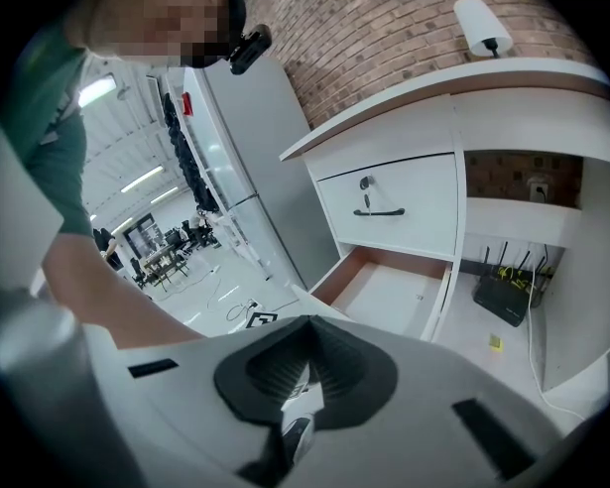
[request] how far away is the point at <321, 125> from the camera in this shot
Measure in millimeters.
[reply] 200mm.
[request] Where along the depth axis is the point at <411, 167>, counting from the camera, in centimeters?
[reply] 18.9cm.
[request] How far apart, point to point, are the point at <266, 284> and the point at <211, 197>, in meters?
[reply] 0.843m.
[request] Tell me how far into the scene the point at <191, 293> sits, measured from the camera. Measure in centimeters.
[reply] 175.4cm.
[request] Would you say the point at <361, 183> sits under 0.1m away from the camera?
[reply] No.
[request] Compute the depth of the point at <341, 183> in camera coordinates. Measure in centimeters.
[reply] 31.5cm.
